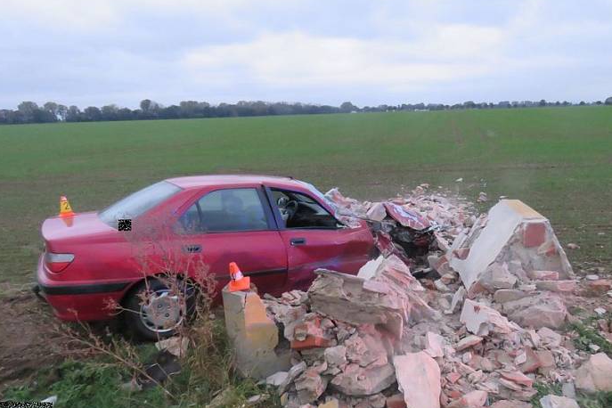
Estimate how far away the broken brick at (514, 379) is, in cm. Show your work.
Opposite edges: (500, 371), (532, 384)
True size ≈ 28.5 cm
Size in the image = √((532 − 500)² + (384 − 371)²) = 35 px
Focal length ≈ 480 px
Depth = focal length × true size / size in the image = 480 × 28.5 / 35 = 390.9 cm
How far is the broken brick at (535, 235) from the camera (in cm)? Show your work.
Opposite edges: (534, 222), (534, 247)
True size ≈ 28.1 cm
Size in the image = 247 − 222 = 25 px
Depth = focal length × true size / size in the image = 480 × 28.1 / 25 = 539.5 cm
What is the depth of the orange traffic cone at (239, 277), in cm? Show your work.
Opposite edges: (233, 262), (233, 292)
True size ≈ 24.3 cm
Size in the image = 292 − 262 = 30 px
Depth = focal length × true size / size in the image = 480 × 24.3 / 30 = 388.8 cm
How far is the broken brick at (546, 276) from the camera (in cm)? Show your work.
Opposite edges: (530, 275), (559, 275)
True size ≈ 32.5 cm
Size in the image = 559 − 530 = 29 px
Depth = focal length × true size / size in the image = 480 × 32.5 / 29 = 537.9 cm
